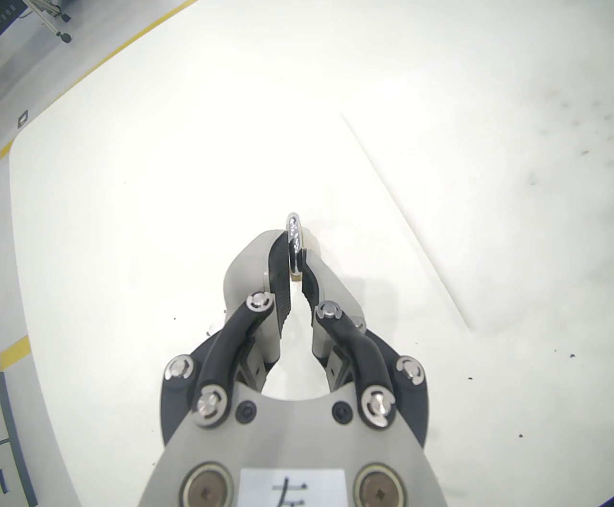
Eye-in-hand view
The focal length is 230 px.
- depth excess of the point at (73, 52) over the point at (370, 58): 109.9 cm
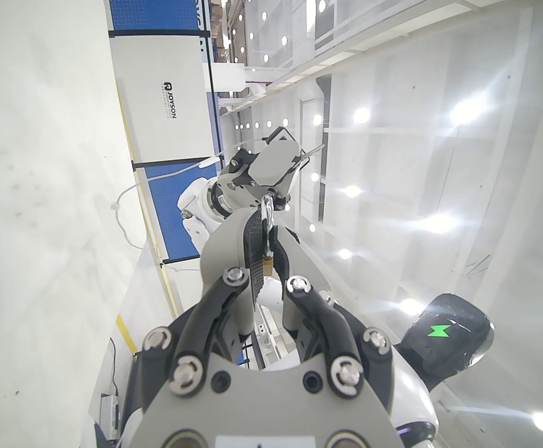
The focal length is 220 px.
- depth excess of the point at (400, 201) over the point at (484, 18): 314.4 cm
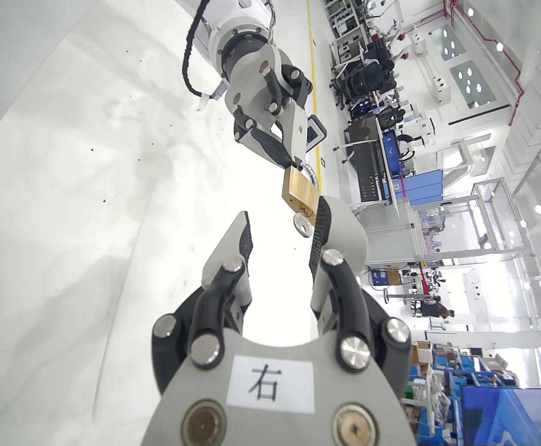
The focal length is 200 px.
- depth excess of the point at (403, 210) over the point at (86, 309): 235.3 cm
